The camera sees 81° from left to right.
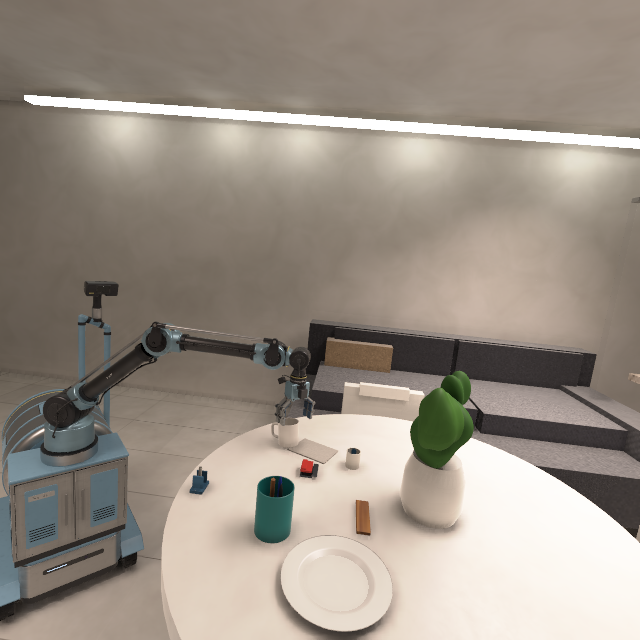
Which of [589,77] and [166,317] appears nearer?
[589,77]

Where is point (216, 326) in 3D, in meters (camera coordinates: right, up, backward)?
(-1.035, -0.065, -3.717)

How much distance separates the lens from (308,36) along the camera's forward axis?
2.072m

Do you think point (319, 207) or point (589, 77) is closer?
point (589, 77)

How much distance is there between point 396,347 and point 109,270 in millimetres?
2909

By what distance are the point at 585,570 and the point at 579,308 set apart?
9.989ft

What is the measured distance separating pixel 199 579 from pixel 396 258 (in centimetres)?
304.1

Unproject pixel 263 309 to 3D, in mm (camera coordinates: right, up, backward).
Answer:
(-555, 103, -3651)

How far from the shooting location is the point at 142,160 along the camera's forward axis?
353.3 cm

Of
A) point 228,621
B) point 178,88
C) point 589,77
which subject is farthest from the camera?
point 178,88

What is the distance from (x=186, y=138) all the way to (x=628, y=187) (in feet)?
13.011

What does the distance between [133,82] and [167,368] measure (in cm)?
252.9

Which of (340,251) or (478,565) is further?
(340,251)

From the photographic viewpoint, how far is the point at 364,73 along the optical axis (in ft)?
7.918

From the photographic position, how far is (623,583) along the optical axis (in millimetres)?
951

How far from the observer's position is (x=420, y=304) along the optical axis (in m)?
3.518

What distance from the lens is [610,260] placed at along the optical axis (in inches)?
130.79

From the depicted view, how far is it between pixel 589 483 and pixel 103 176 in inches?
178.22

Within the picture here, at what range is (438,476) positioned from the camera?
3.493 feet

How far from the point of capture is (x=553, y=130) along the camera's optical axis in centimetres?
302.3

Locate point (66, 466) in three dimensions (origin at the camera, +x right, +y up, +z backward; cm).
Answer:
(-99.9, -57.7, -146.4)

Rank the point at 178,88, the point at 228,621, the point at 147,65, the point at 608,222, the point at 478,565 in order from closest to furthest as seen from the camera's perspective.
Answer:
the point at 228,621, the point at 478,565, the point at 147,65, the point at 178,88, the point at 608,222

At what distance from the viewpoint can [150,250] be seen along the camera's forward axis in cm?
365.7
